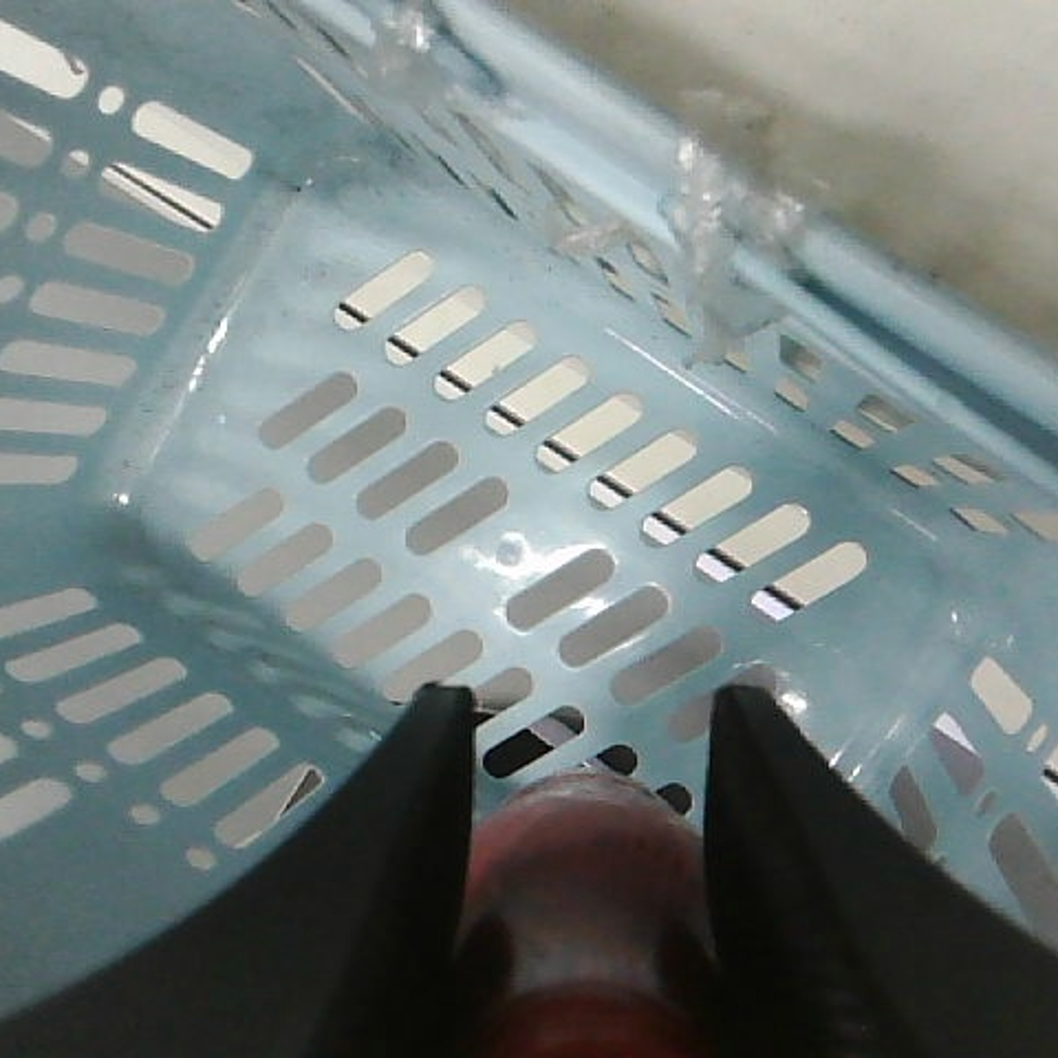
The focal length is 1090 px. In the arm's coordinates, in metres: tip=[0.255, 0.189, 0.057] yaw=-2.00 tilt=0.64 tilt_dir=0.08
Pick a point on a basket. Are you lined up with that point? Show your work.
Basket: at (349, 364)
Spot straight below the gripper: (604, 766)
Gap right in the image: about -0.136 m
Gap up in the image: about 0.104 m
Image right, in the arm's axes = (cos(yaw), sin(yaw)) = (cos(-2.00), sin(-2.00)) = (-0.416, -0.909)
Image up, in the arm's axes = (-sin(yaw), cos(yaw)) = (0.909, -0.416)
Move = gap right * image right + gap up * image up = -0.136 * (-0.416, -0.909) + 0.104 * (0.909, -0.416) = (0.151, 0.080) m
New position = tip + move = (0.255, 0.189) + (0.151, 0.080) = (0.406, 0.269) m
Distance to move = sqrt(0.151^2 + 0.080^2) = 0.171 m
Lined up (within 0.02 m)? 0.171 >= 0.02, so no
